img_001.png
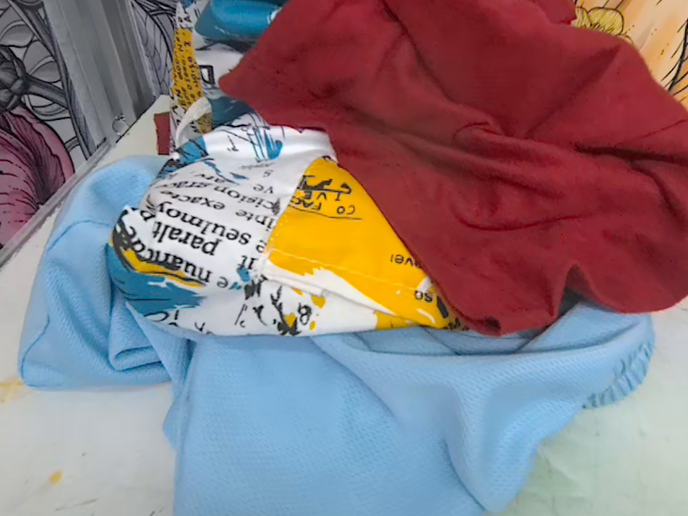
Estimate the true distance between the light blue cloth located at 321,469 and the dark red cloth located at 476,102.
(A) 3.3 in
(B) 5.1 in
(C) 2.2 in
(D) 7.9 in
(B)
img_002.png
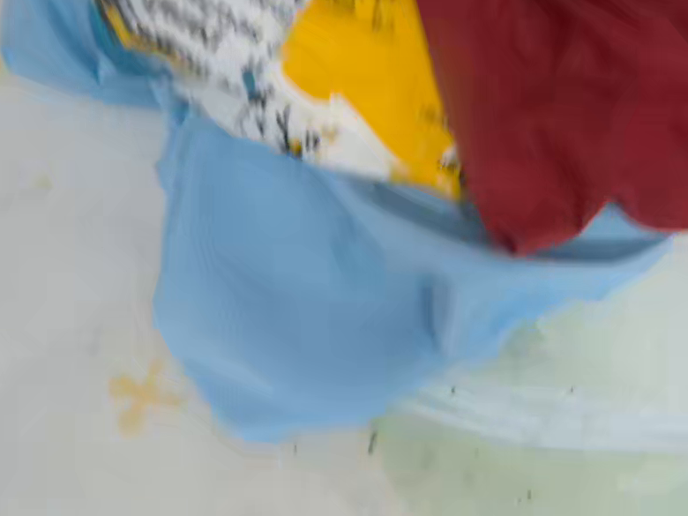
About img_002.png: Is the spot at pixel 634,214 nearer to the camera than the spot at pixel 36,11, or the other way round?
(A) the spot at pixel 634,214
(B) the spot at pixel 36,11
(A)
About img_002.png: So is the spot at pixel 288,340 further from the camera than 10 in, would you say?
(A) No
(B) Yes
(A)
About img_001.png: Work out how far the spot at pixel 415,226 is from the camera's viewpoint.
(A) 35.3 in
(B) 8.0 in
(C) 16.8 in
(B)
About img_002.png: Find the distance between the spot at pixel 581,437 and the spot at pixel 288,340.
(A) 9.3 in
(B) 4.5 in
(B)
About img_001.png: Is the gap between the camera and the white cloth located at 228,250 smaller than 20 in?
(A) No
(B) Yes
(B)
